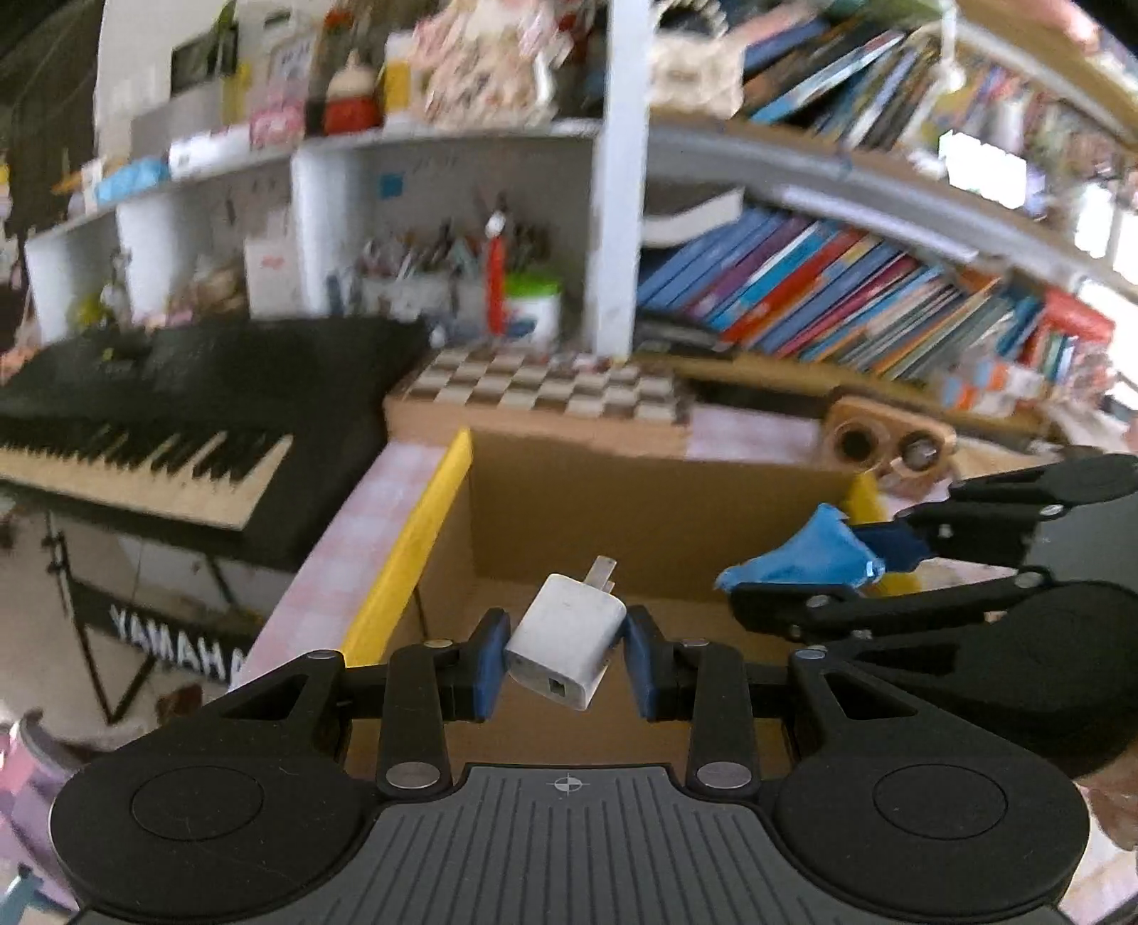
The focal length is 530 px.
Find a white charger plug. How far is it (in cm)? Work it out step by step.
Position in the image: (565, 648)
Edges: (530, 605), (613, 645)
Apparent size = √((613 − 530)² + (645 − 605)²) = 92 px
Physical size ≈ 2.4 cm
Depth = focal length × physical size / apparent size = 530 × 2.4 / 92 = 13.8 cm
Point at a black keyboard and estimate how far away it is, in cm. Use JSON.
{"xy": [178, 413], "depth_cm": 48.2}
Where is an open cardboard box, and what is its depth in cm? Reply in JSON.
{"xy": [640, 498], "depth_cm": 31.0}
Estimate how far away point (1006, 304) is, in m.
0.54
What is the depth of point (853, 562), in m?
0.15
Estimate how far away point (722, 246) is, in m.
0.58
